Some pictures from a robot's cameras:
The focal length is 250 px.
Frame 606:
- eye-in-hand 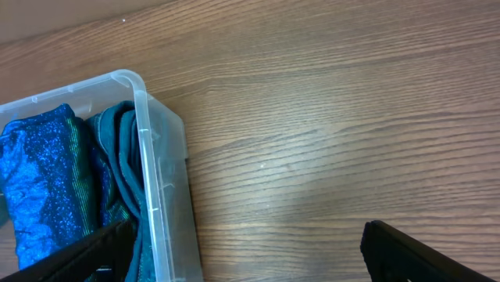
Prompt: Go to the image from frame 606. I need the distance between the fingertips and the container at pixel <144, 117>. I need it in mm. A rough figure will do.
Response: About 209 mm.

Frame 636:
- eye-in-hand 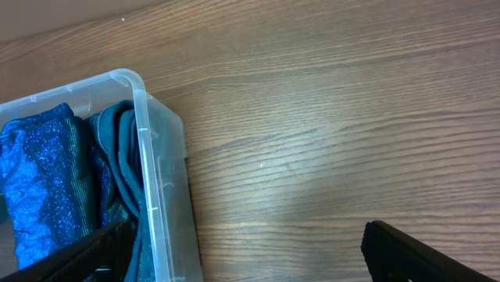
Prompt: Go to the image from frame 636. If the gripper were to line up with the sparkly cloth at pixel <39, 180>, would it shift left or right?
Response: Left.

